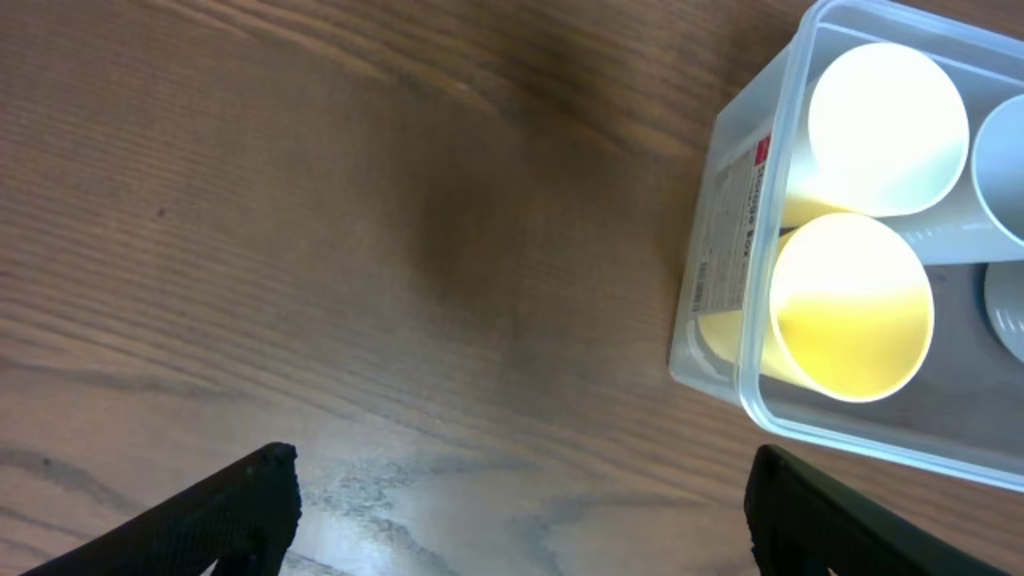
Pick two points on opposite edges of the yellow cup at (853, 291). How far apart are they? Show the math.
Physical size ≈ 7.6 cm
Edges: (838, 398), (864, 216)
Apparent size = sqrt((864 - 838)^2 + (398 - 216)^2) = 184 px
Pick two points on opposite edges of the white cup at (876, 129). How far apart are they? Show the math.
Physical size ≈ 7.5 cm
Edges: (876, 44), (876, 216)
Apparent size = 216 - 44 = 172 px
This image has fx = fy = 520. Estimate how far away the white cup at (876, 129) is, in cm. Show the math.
Depth = focal length * physical size / apparent size = 520 * 7.5 / 172 = 22.7 cm
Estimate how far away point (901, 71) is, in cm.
22.3
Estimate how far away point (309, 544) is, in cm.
25.9
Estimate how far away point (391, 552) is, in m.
0.26
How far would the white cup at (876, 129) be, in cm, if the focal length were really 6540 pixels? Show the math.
Depth = focal length * physical size / apparent size = 6540 * 7.5 / 172 = 285.2 cm
